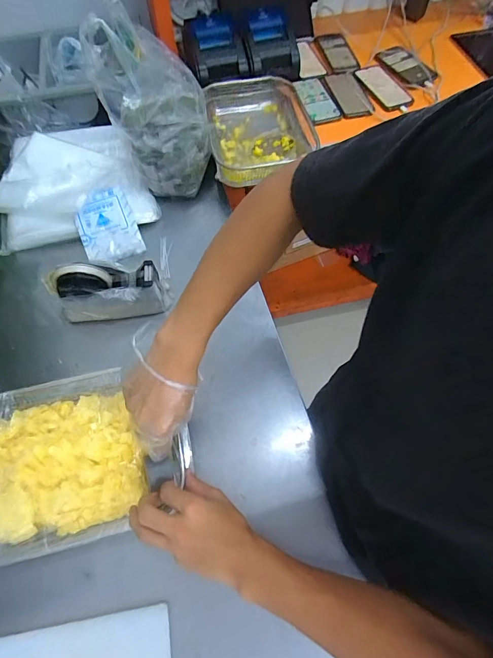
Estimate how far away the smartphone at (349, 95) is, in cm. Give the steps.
Edges: (337, 74), (361, 116)
Real span parallel to the image plane: about 12.1 cm
Apparent span = sqrt((361 - 337)^2 + (116 - 74)^2) = 48 px
Focal length: about 360 px
Distance = focal length * real span / apparent span = 360 * 12.1 / 48 = 90.8 cm
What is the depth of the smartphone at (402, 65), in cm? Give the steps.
Edges: (384, 50), (428, 86)
Real span parallel to the image plane: about 14.5 cm
Apparent span = sqrt((428 - 384)^2 + (86 - 50)^2) = 57 px
Distance = focal length * real span / apparent span = 360 * 14.5 / 57 = 91.6 cm
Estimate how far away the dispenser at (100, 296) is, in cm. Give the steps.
Edges: (50, 291), (162, 283)
Real span parallel to the image plane: about 18.4 cm
Apparent span = sqrt((162 - 50)^2 + (291 - 283)^2) = 112 px
Distance = focal length * real span / apparent span = 360 * 18.4 / 112 = 59.1 cm
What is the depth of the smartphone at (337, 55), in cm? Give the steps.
Edges: (327, 34), (349, 71)
Real span parallel to the image plane: about 11.7 cm
Apparent span = sqrt((349 - 327)^2 + (71 - 34)^2) = 43 px
Distance = focal length * real span / apparent span = 360 * 11.7 / 43 = 98.0 cm
